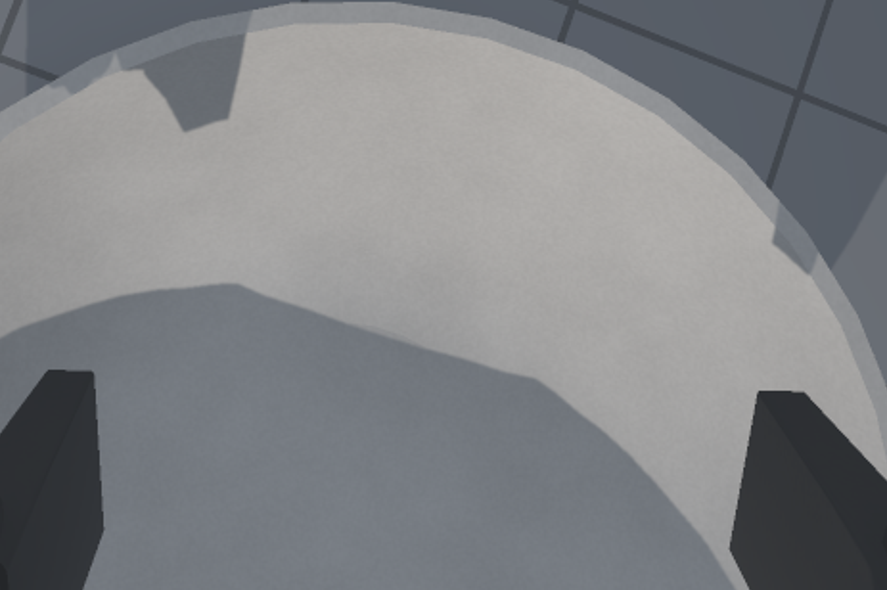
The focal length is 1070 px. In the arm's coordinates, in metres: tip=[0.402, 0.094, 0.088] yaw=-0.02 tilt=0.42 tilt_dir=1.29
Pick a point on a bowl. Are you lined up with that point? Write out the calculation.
Bowl: at (351, 343)
Going straight down, the gripper lands at: (361, 400)
Error right in the image ≈ -0.002 m
Error up in the image ≈ 0.010 m
Image right, in the arm's axes = (cos(yaw), sin(yaw)) = (cos(-0.02), sin(-0.02)) = (1.000, -0.020)
Image up, in the arm's axes = (-sin(yaw), cos(yaw)) = (0.020, 1.000)
Move = error right × image right + error up × image up = -0.002 × (1.000, -0.020) + 0.010 × (0.020, 1.000) = (-0.002, 0.010) m
New position = tip + move = (0.402, 0.094) + (-0.002, 0.010) = (0.400, 0.104) m
Length of the move = √((-0.002)² + 0.010²) = 0.010 m
Lined up (within 0.02 m)? 0.010 < 0.02, so yes
